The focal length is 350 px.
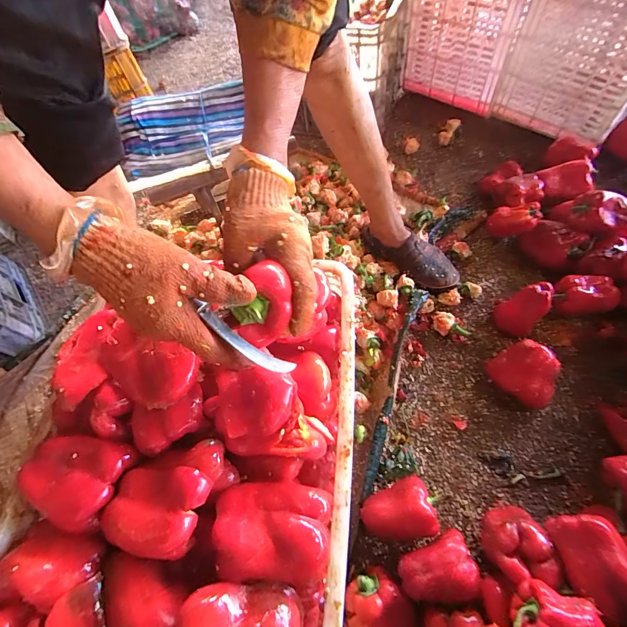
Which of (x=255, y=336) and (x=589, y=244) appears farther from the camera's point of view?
(x=589, y=244)

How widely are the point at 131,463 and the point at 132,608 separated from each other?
12.6 cm

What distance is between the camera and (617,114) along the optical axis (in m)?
0.909

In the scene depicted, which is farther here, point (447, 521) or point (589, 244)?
point (589, 244)

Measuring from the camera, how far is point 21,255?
865 millimetres

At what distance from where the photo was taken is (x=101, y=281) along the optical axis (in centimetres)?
24.4

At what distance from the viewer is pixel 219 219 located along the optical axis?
767 mm

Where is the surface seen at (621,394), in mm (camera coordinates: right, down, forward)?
(579, 153, 652)

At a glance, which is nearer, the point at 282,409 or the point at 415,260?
the point at 282,409

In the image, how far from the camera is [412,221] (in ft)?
2.655

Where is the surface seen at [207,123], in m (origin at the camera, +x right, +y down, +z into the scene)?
(-0.202, -0.362, 0.661)

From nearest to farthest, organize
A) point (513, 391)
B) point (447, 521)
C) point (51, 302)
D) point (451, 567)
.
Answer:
point (451, 567) < point (447, 521) < point (513, 391) < point (51, 302)

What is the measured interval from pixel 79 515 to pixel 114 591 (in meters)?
0.077

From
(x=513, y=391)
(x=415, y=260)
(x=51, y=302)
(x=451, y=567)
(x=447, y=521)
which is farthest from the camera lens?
(x=51, y=302)

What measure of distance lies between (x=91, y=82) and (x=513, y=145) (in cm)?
105.0

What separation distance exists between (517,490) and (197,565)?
52.1 centimetres

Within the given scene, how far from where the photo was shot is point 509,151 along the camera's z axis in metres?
0.988

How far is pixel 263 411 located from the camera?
0.327 metres

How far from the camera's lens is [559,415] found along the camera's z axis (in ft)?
2.124

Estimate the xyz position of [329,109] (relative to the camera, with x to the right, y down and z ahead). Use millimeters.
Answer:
(25, -324, 551)

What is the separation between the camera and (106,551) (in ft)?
1.119

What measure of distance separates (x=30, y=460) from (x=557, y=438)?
796 mm

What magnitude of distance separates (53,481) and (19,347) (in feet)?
1.574
